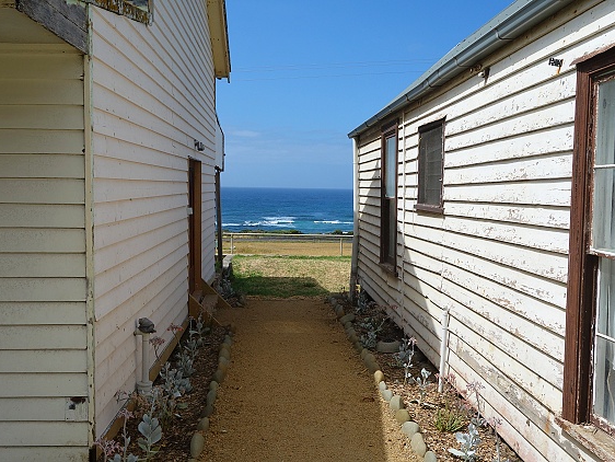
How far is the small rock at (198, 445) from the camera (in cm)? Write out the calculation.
Endpoints: (199, 431), (194, 458)
Real span ≈ 20.8 cm
Span in the image = √((199 - 194)² + (458 - 431)²) = 27 px
Focal length ≈ 580 px
Depth = focal length · real span / span in the image = 580 · 20.8 / 27 = 446.8 cm
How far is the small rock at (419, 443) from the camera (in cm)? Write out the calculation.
Endpoints: (413, 434), (423, 457)
Real span ≈ 18.6 cm
Span in the image = √((423 - 413)² + (457 - 434)²) = 25 px
Depth = focal length · real span / span in the image = 580 · 18.6 / 25 = 431.5 cm
